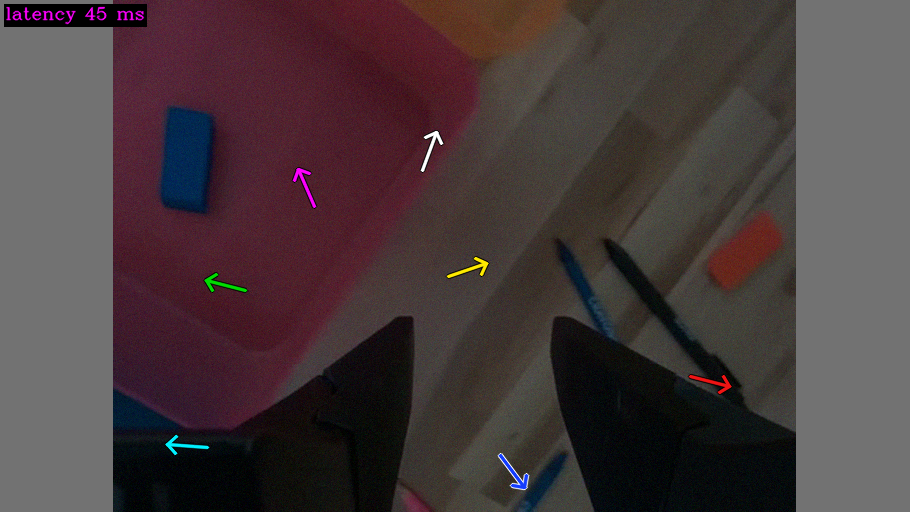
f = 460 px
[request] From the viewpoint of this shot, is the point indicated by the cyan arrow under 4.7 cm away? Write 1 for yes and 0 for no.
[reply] 1
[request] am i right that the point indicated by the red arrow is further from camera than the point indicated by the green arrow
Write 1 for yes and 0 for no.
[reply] 1
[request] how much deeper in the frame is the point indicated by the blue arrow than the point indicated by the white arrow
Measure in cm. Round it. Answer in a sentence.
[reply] The distance from the camera to the point indicated by the blue arrow minus the distance to the point indicated by the white arrow comes out to 4 cm.
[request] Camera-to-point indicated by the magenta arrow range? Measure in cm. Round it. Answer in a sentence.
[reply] In this image, the depth of the point indicated by the magenta arrow is roughly 24 cm.
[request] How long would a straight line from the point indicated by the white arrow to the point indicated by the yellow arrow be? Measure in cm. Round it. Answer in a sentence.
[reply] The 3D distance between the point indicated by the white arrow and the point indicated by the yellow arrow comes to 8 cm.
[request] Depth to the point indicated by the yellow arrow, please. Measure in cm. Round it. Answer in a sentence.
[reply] The distance from the camera to the point indicated by the yellow arrow is 26 cm.
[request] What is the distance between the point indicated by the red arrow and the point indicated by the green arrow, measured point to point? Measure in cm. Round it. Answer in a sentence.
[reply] Going straight from the point indicated by the red arrow to the point indicated by the green arrow covers 31 cm.
